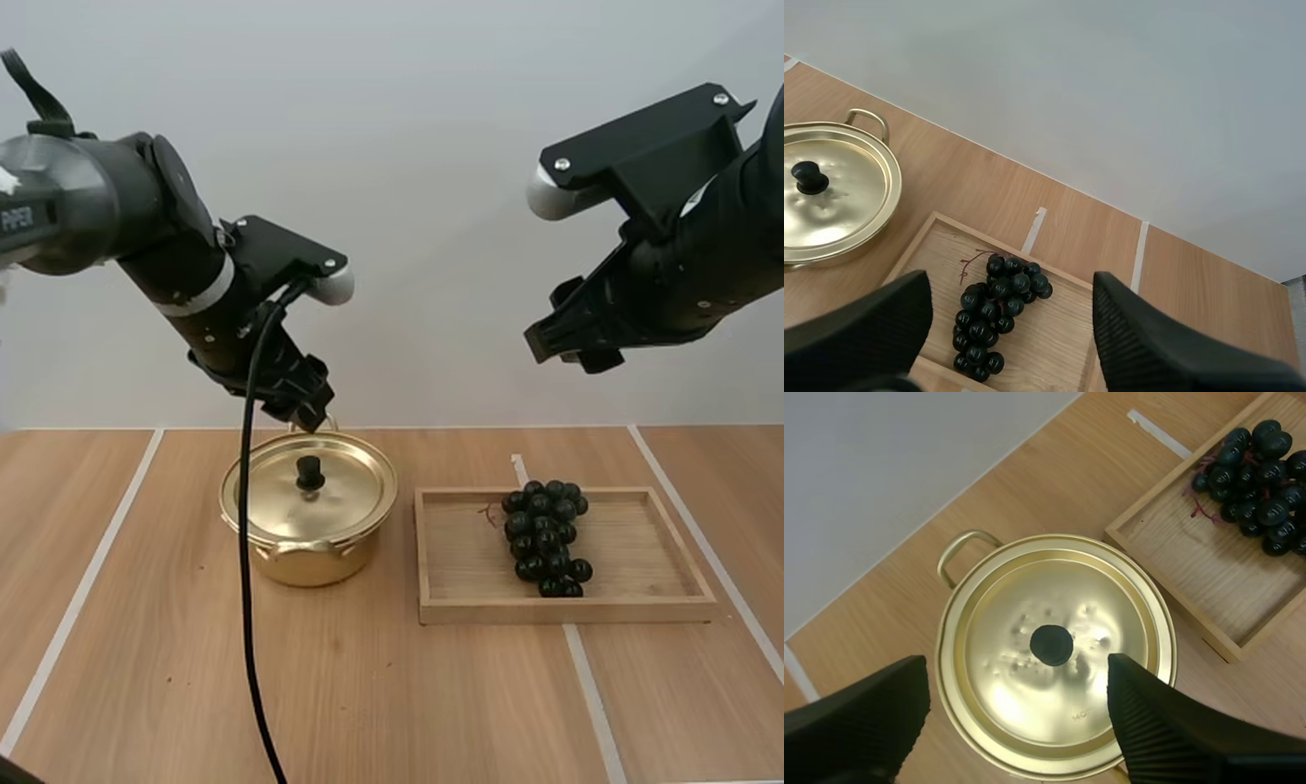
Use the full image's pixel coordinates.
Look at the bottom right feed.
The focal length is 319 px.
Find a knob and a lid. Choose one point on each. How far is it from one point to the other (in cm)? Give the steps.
Knob: pixel (1052, 644), depth ≈ 20.0 cm
Lid: pixel (1109, 604), depth ≈ 23.1 cm
Offset across the image ≈ 4.8 cm
Depth offset = 23.1 - 20.0 = 3.1 cm
Distance = sqrt(offset across the image^2 + depth offset^2) = sqrt(4.8^2 + 3.1^2) = 5.7 cm
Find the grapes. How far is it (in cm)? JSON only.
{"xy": [1256, 465], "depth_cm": 26.2}
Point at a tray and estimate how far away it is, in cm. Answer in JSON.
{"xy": [1191, 564], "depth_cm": 29.4}
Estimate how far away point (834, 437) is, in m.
0.22
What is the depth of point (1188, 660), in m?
0.28
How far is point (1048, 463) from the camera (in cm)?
34.9
